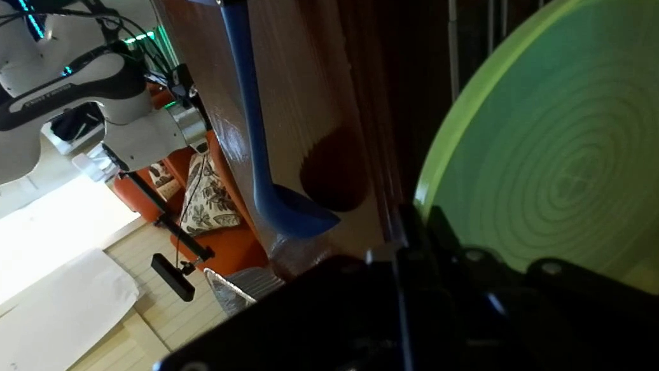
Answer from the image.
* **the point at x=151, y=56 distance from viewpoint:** 132.6cm.
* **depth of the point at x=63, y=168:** 304.6cm.
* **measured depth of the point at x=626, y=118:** 19.6cm.
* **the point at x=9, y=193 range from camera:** 293.2cm.
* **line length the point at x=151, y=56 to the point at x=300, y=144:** 108.5cm.
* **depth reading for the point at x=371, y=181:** 36.3cm.
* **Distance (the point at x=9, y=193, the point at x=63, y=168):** 33.6cm.
